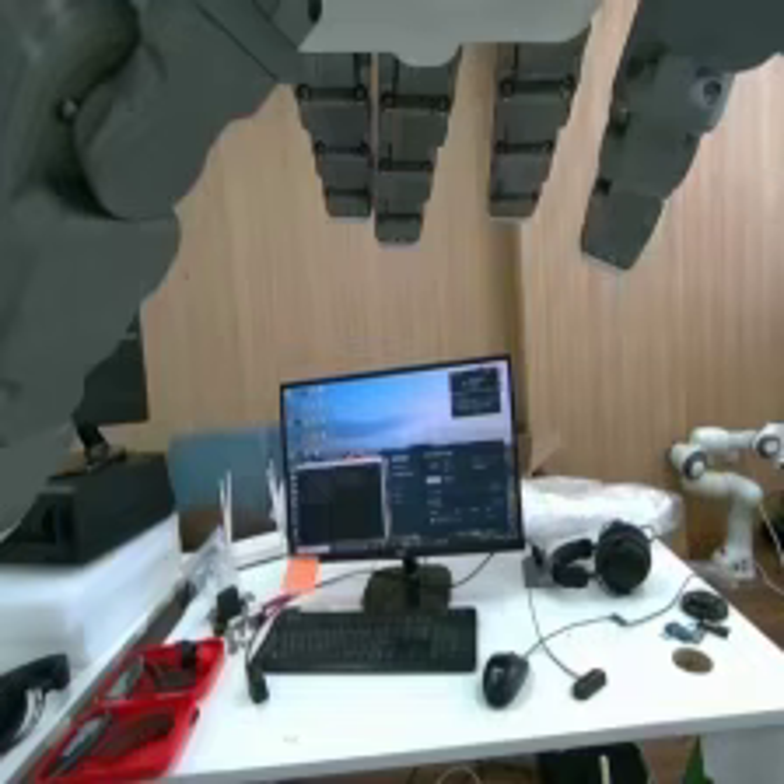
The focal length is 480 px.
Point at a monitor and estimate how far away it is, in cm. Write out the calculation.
Position in the image: (411, 463)
Endpoints: (287, 469), (514, 454)
Size in pixels = sqrt((514 - 287)^2 + (469 - 454)^2) = 227 px
Actual size: about 52.1 cm
Distance from the camera = focal length * actual size / size in pixels = 480 * 52.1 / 227 = 110.2 cm
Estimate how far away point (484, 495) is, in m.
1.05
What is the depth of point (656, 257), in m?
2.51
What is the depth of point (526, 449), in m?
2.00
